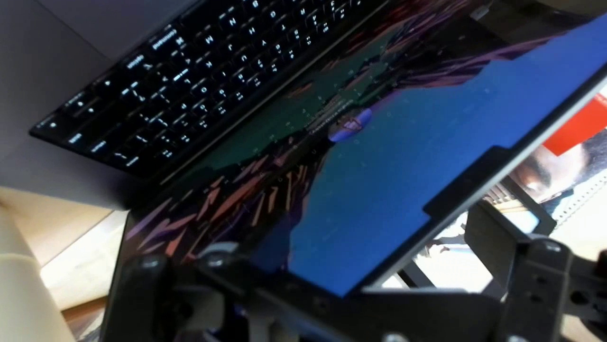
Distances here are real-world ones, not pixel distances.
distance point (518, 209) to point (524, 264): 36.5 cm.
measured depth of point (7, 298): 18.3 cm.
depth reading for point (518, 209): 41.0 cm.
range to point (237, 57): 25.0 cm.
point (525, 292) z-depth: 8.7 cm.
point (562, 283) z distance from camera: 9.0 cm.
